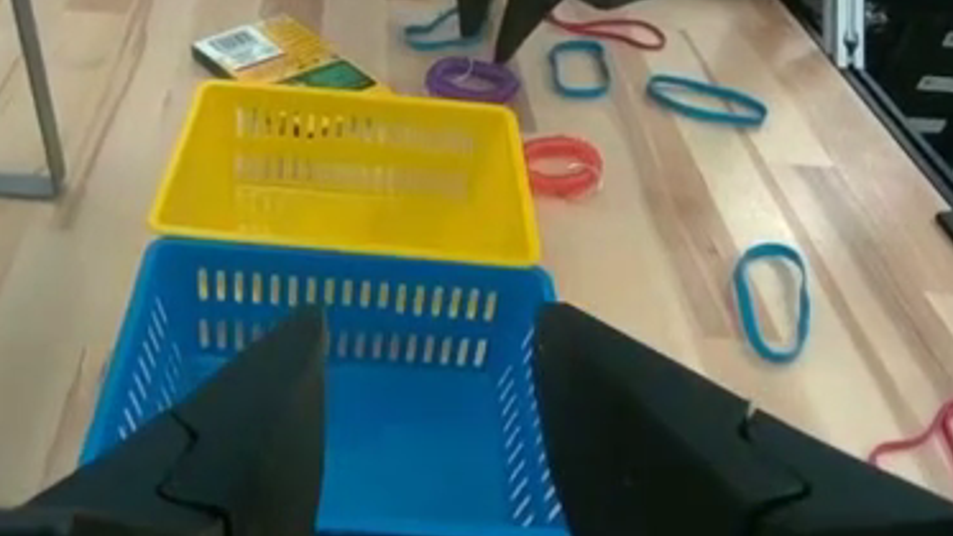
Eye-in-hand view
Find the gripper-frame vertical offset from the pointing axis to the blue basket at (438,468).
5.8 in down
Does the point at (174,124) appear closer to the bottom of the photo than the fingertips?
no
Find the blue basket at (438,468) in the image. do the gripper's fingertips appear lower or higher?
higher
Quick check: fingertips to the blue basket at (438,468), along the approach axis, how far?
6.3 in
